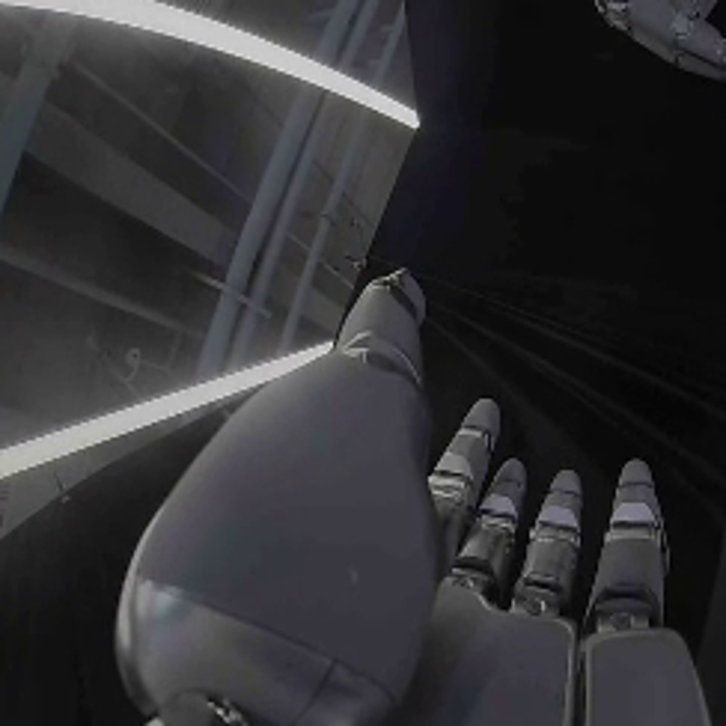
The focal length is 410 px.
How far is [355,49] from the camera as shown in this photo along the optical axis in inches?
98.90

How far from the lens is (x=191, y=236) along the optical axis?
2.290 metres

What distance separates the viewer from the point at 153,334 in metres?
2.313

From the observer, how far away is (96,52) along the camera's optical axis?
1608mm

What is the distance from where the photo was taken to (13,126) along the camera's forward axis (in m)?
1.332

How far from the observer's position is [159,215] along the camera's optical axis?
2.098 meters

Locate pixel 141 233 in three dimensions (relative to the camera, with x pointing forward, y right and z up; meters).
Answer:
(2.071, -1.286, 0.592)

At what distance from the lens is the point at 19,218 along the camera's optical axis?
1.541 m

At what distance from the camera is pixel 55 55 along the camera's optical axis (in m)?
1.366

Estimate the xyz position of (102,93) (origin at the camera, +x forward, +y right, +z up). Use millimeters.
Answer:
(1702, -1406, 1147)

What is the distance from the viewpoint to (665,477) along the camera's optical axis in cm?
80.2
